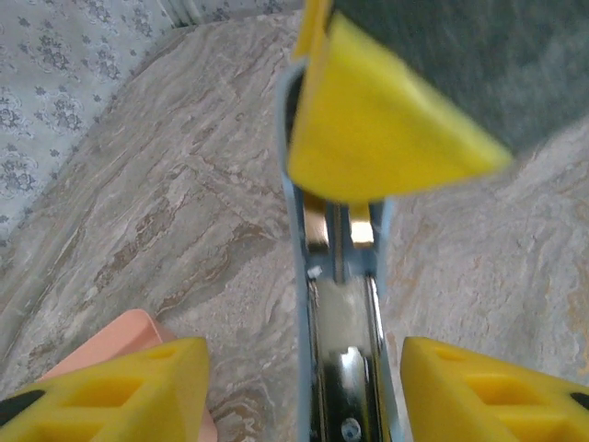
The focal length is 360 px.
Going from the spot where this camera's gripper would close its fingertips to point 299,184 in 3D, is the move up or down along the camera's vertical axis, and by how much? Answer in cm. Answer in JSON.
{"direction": "up", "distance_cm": 4.3}

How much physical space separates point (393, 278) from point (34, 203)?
19.99 inches

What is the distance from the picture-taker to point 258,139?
0.427m

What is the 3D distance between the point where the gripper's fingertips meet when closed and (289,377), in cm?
19.7

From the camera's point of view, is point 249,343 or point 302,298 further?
point 249,343

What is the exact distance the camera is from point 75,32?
54.4cm

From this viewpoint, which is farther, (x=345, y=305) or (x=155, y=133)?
(x=155, y=133)

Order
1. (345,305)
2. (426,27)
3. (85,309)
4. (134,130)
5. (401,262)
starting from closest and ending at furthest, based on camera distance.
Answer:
(426,27)
(345,305)
(401,262)
(85,309)
(134,130)

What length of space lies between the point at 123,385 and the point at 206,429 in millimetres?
211

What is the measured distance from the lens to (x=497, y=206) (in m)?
0.291

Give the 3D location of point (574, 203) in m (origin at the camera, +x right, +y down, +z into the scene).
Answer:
(0.211, -0.013, 0.273)

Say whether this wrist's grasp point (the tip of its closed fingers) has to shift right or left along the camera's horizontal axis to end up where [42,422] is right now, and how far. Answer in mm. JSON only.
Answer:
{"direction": "left", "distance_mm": 42}

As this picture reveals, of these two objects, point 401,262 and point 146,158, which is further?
point 146,158

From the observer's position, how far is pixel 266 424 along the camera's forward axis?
260 millimetres

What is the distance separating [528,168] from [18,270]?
56.6 cm

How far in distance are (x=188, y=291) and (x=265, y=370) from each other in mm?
113

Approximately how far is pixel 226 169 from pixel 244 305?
0.556 feet

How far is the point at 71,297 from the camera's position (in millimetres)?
387

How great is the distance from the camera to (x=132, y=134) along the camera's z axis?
1.704 ft

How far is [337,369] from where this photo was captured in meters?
0.089

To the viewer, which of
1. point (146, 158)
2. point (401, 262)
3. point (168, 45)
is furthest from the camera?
point (168, 45)

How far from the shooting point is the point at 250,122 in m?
0.449

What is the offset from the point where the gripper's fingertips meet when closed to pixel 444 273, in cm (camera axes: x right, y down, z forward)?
(11.1, 0.5, 18.4)

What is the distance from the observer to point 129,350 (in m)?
0.318

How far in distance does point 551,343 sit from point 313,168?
245 millimetres

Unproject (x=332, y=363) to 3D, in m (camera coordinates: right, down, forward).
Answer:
(0.008, 0.035, 0.090)

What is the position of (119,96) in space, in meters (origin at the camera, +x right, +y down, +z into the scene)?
(-0.301, -0.210, 0.599)
